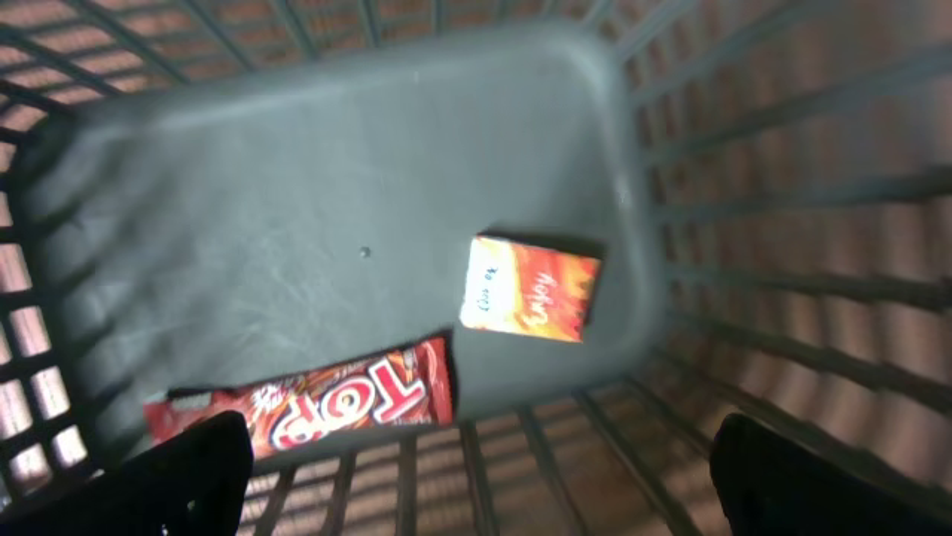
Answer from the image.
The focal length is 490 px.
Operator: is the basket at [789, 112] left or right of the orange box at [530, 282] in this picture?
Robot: Right
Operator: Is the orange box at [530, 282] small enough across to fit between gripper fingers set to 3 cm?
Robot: No
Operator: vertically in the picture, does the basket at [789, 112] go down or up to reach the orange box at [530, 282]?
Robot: Down
